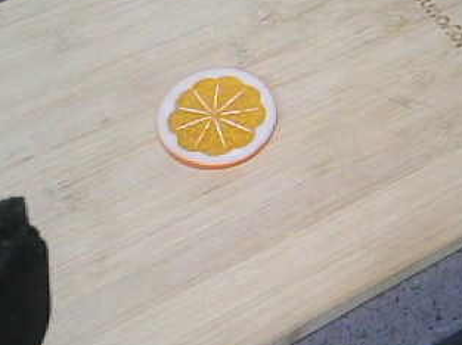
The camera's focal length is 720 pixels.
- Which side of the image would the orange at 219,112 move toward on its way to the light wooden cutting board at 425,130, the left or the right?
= right
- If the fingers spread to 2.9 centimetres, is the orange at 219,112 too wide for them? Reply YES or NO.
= YES
